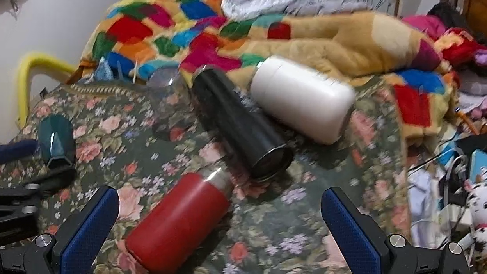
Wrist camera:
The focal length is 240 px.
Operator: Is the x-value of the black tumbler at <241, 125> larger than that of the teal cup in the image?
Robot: Yes.
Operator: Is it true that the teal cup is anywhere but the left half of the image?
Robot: No.
